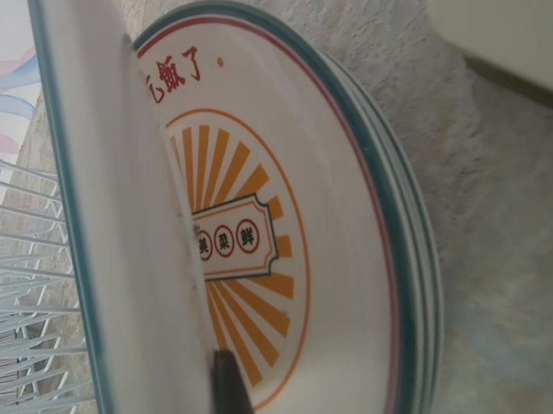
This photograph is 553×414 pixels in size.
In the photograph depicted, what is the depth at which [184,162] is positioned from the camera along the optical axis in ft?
0.590

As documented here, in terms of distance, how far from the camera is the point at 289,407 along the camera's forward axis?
0.479 feet

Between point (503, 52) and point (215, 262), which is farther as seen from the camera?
point (215, 262)

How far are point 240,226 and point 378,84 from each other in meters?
0.073

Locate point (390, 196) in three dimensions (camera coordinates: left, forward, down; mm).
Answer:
(-26, 103, -3)

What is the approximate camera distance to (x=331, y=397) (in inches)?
5.16

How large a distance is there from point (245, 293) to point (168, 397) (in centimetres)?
9.4

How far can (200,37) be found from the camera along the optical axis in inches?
5.83

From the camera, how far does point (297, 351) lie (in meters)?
0.144

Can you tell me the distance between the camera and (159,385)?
6.4 centimetres

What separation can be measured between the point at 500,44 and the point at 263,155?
8.0cm

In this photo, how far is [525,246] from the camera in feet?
0.410

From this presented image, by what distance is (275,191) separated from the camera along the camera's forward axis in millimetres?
146

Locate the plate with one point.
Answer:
(90, 168)

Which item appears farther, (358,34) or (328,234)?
(358,34)

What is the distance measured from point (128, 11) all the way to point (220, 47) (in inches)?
6.41

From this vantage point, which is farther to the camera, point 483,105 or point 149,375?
point 483,105

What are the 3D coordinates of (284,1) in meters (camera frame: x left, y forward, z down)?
(-0.003, 0.169, -0.088)
